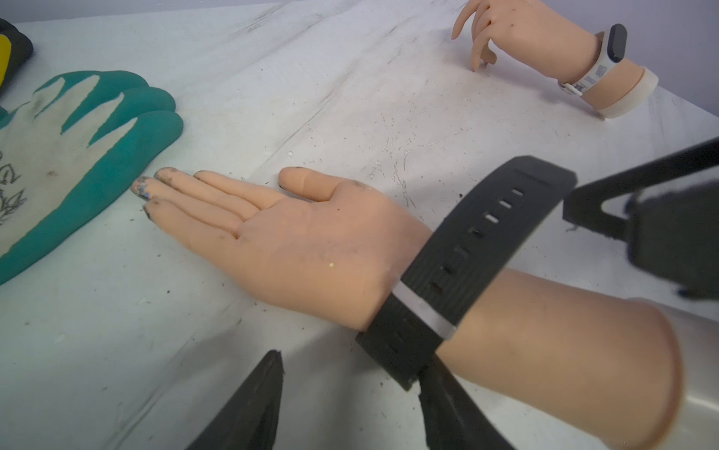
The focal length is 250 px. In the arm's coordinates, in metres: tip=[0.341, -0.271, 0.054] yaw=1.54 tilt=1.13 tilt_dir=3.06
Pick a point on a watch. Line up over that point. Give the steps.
Watch: pixel (498, 214)
Going straight down, the gripper lands at: (345, 379)
Error right in the picture ~ 0.041 m
Error up in the picture ~ 0.032 m
Picture right, in the arm's axes = (cos(yaw), sin(yaw)) = (cos(1.54), sin(1.54)) = (0.031, 1.000)
Picture up, in the arm's axes = (-sin(yaw), cos(yaw)) = (-1.000, 0.031)
Move = error right * picture right + error up * picture up = 0.041 * (0.031, 1.000) + 0.032 * (-1.000, 0.031) = (-0.031, 0.042) m
Target = tip + move = (0.341, -0.271) + (-0.031, 0.042) = (0.310, -0.229) m
Distance to move = sqrt((-0.031)**2 + 0.042**2) = 0.052 m
Already lined up (within 0.02 m)? 0.052 >= 0.02, so no
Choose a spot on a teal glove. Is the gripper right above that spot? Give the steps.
Teal glove: pixel (81, 139)
Going straight down, the gripper lands at: (345, 379)
Error right in the picture ~ -0.172 m
Error up in the picture ~ 0.116 m
Picture right, in the arm's axes = (cos(yaw), sin(yaw)) = (cos(1.54), sin(1.54)) = (0.031, 1.000)
Picture up, in the arm's axes = (-sin(yaw), cos(yaw)) = (-1.000, 0.031)
Move = error right * picture right + error up * picture up = -0.172 * (0.031, 1.000) + 0.116 * (-1.000, 0.031) = (-0.121, -0.168) m
Target = tip + move = (0.341, -0.271) + (-0.121, -0.168) = (0.220, -0.439) m
Distance to move = sqrt((-0.121)**2 + (-0.168)**2) = 0.207 m
Lined up (within 0.02 m)? 0.207 >= 0.02, so no
